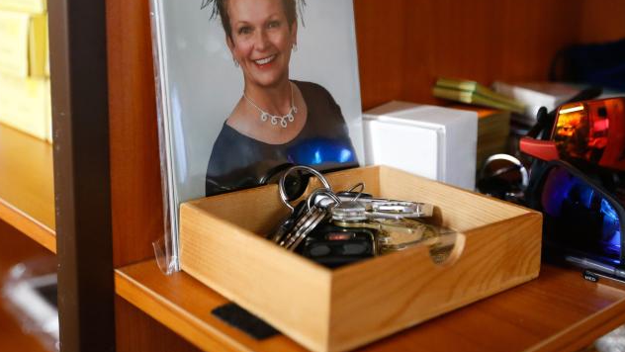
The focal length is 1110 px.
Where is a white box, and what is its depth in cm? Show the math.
Location: (423, 140)
Opposite edges: (363, 125), (475, 154)
Size in pixels = √((475 - 363)² + (154 - 125)²) = 116 px
True size ≈ 7.6 cm
Distance = focal length · true size / size in pixels = 1110 · 7.6 / 116 = 72.7 cm
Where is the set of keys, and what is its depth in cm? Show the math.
Location: (353, 224)
Opposite edges: (288, 217), (454, 234)
Size in pixels = √((454 - 288)² + (234 - 217)²) = 167 px
True size ≈ 9.7 cm
Distance = focal length · true size / size in pixels = 1110 · 9.7 / 167 = 64.5 cm
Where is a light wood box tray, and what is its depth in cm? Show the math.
Location: (366, 282)
Opposite edges: (182, 267), (538, 255)
Size in pixels = √((538 - 182)² + (267 - 255)²) = 356 px
True size ≈ 19.1 cm
Distance = focal length · true size / size in pixels = 1110 · 19.1 / 356 = 59.6 cm
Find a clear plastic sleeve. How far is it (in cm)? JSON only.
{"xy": [248, 48], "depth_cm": 70.2}
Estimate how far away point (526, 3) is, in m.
0.916
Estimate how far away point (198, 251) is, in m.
0.638
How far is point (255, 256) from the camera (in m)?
0.589
